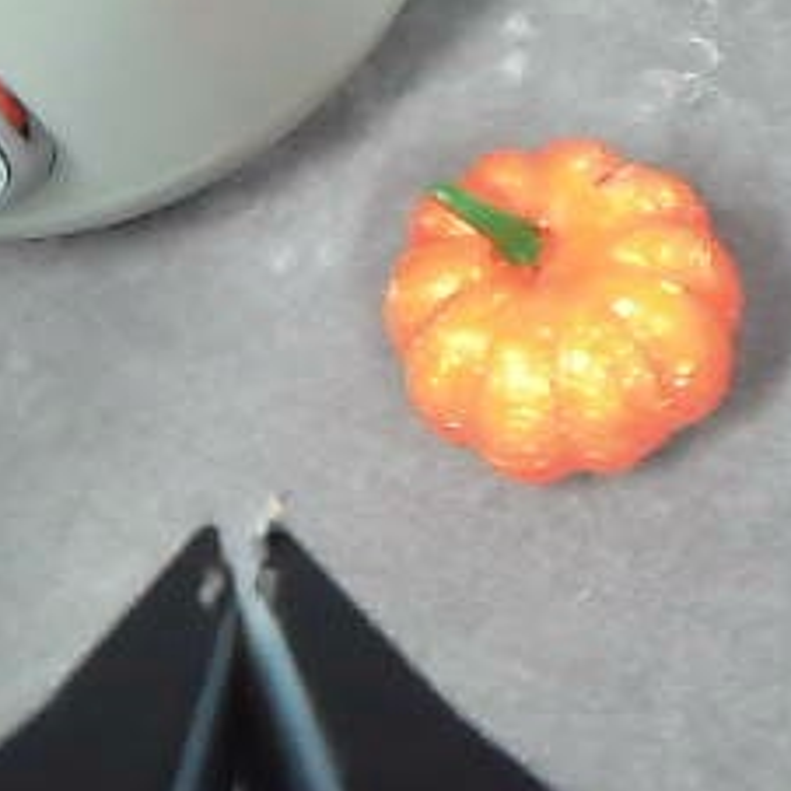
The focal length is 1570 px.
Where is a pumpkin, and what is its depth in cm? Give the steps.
Location: (565, 316)
Endpoints: (406, 387), (716, 232)
Size in pixels = sqrt((716 - 406)**2 + (387 - 232)**2) = 347 px
Real size ~ 8.1 cm
Depth = focal length * real size / size in pixels = 1570 * 8.1 / 347 = 36.6 cm
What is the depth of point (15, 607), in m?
0.42
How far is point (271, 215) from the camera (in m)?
0.45
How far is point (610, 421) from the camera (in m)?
0.36
